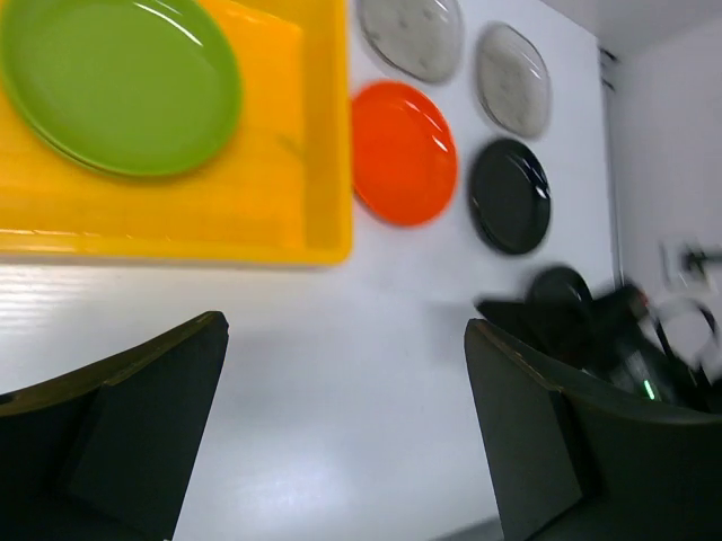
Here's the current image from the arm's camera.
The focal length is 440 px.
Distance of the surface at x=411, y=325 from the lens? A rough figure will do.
approximately 46 centimeters
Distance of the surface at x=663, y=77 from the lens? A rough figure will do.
approximately 74 centimeters
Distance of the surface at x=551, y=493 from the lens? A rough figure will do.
approximately 8 centimeters
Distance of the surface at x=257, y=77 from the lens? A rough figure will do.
approximately 38 centimeters
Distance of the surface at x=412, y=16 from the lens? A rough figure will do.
approximately 50 centimeters
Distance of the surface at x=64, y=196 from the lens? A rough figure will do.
approximately 30 centimeters
